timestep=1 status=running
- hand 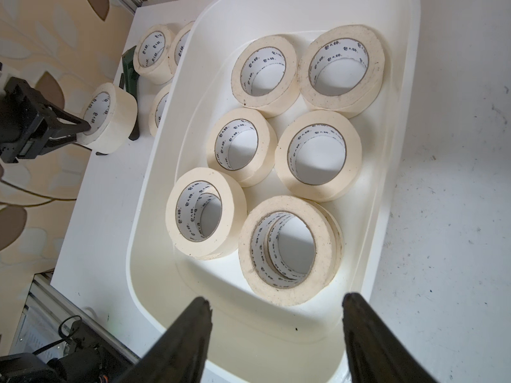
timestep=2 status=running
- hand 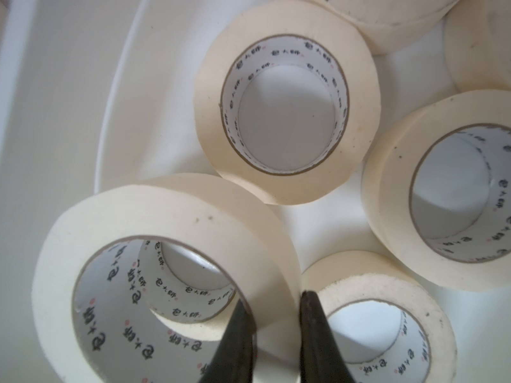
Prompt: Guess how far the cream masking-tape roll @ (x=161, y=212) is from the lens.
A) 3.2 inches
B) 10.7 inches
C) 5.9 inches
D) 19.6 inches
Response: A) 3.2 inches

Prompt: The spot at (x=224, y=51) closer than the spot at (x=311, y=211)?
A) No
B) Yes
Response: B) Yes

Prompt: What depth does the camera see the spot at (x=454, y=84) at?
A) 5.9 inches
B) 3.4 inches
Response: A) 5.9 inches

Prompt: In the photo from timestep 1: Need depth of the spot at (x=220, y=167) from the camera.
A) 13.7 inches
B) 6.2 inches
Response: A) 13.7 inches

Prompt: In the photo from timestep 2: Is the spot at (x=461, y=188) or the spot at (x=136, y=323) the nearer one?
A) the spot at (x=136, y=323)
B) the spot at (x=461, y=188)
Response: A) the spot at (x=136, y=323)

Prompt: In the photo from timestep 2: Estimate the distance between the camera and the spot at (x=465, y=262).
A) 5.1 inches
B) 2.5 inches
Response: A) 5.1 inches

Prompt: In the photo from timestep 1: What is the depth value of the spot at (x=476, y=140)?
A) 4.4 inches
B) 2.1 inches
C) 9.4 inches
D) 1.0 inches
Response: C) 9.4 inches

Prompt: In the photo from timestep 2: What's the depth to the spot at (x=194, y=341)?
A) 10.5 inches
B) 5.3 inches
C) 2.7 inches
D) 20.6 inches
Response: B) 5.3 inches

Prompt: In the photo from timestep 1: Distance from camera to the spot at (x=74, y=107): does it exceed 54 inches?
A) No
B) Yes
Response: A) No

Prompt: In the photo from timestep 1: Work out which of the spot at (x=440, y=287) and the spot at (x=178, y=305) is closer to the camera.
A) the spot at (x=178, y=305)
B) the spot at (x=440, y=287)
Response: B) the spot at (x=440, y=287)

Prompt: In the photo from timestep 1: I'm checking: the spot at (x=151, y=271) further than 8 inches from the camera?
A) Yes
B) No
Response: A) Yes

